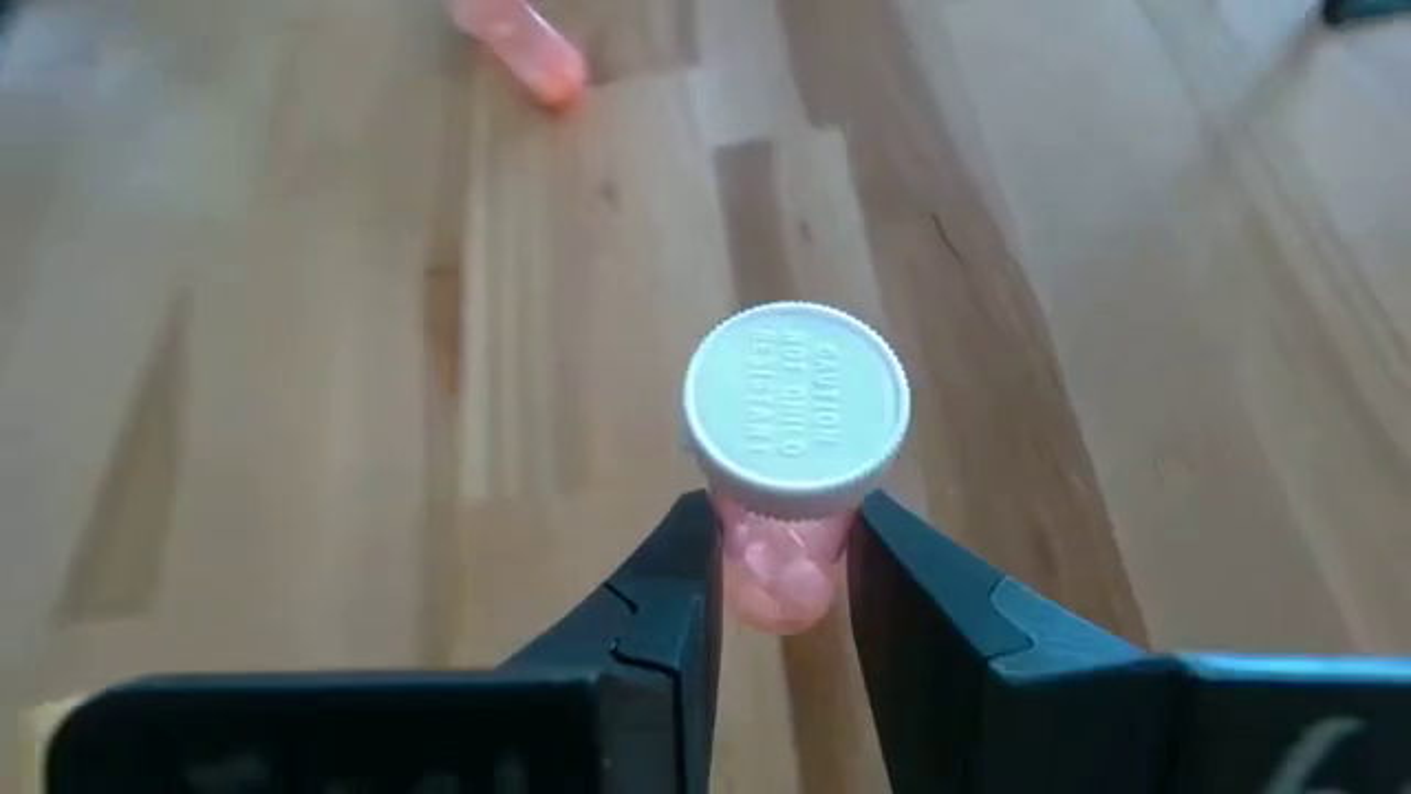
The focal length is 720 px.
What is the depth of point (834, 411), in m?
0.079
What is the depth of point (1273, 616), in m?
0.169
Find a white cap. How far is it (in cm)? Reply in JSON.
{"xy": [796, 398], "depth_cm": 8.0}
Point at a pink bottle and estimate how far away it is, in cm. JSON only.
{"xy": [545, 62], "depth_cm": 25.6}
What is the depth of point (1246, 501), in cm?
18.0
